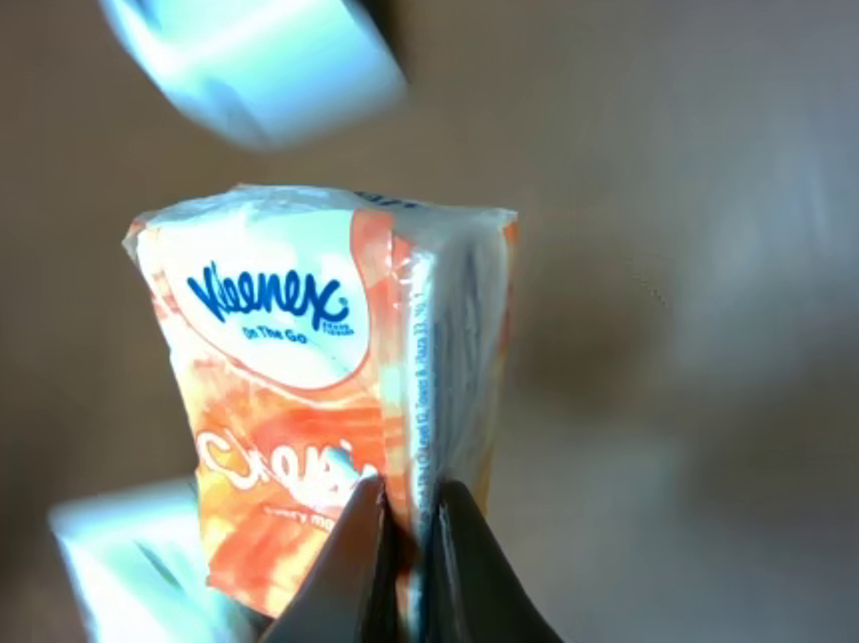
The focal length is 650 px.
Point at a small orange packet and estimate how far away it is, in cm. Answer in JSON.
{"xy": [330, 292], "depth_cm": 8.8}
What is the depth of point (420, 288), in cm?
8.0
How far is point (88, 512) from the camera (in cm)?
34.6
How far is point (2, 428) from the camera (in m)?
0.395
